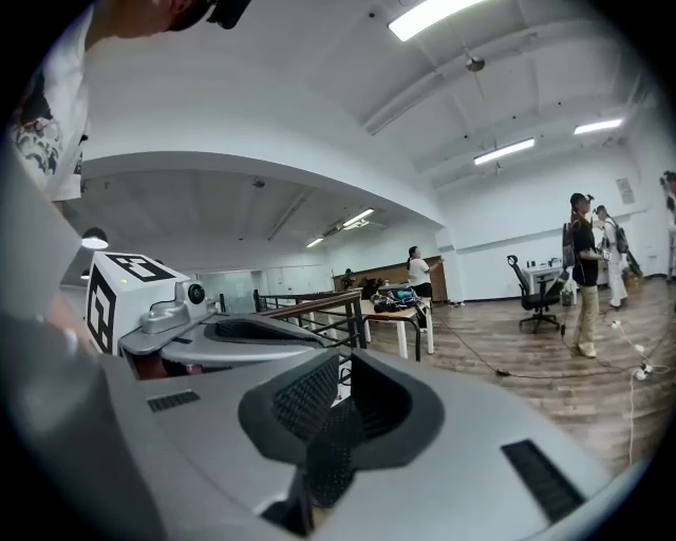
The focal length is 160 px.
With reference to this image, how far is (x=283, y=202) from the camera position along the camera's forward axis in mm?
4230

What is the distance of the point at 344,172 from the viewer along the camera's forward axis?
158.3cm

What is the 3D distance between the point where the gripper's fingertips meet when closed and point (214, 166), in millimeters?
1568

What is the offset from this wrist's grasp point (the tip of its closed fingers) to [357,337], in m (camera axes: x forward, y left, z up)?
(1.381, -0.164, -0.573)

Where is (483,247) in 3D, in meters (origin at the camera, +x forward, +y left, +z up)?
(3.254, -3.622, 0.659)

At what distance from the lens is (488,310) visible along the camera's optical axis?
8.955 ft

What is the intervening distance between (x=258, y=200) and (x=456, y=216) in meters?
5.43

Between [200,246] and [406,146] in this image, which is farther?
[200,246]

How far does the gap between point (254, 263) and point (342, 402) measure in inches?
241.26

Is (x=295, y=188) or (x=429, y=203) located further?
(x=295, y=188)

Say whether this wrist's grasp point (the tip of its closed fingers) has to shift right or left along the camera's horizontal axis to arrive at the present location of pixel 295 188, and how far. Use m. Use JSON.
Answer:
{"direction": "left", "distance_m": 1.169}

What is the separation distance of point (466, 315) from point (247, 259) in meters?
7.20

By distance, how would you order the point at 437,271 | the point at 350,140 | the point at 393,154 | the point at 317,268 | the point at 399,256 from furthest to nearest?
1. the point at 317,268
2. the point at 399,256
3. the point at 437,271
4. the point at 393,154
5. the point at 350,140

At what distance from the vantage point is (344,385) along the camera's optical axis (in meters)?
1.40

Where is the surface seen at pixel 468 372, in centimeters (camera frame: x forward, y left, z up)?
(123.4, -132.1, -103.1)

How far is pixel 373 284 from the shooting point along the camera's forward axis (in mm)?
3613

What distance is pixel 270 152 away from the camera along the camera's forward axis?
1071 mm

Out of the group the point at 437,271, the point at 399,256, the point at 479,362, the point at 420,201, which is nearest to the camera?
the point at 479,362

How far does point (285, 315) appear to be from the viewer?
1087 mm

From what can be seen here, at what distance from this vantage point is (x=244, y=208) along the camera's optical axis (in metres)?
4.09

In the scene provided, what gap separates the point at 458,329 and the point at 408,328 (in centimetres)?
98.2

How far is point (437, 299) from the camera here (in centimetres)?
437.7

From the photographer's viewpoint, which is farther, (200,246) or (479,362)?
(200,246)

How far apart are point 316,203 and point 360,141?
2722 mm

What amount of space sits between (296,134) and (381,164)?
1432 millimetres

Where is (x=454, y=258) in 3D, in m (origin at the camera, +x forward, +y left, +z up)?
(3.789, -3.075, 0.413)

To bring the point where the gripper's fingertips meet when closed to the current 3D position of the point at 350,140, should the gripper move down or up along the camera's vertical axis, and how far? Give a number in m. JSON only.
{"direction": "up", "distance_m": 1.826}
